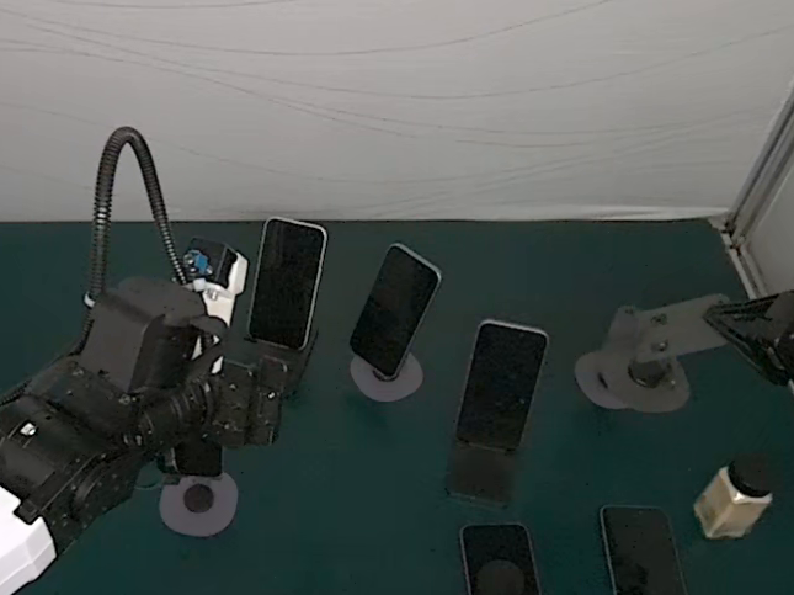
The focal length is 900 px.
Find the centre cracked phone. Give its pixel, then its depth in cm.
(497, 556), 93.9 cm
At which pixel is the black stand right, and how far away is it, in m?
(469, 477), 1.011 m
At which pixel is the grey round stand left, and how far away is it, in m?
(196, 504), 0.978 m
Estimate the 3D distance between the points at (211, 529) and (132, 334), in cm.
47.0
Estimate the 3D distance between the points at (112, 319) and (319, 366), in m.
0.587
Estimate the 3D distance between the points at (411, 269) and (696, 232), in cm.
53.1
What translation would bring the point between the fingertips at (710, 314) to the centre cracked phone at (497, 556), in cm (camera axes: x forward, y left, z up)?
14.0, 15.6, -25.3
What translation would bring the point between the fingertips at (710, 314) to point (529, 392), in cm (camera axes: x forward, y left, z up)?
13.4, 12.4, -8.1
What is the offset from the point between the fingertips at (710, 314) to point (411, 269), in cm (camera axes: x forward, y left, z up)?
17.6, 24.0, 4.8
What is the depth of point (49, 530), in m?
0.500
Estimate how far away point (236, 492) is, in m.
0.987
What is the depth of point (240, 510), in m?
0.969
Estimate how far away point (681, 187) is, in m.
1.232
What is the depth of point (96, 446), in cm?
53.6
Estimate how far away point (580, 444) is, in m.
1.085
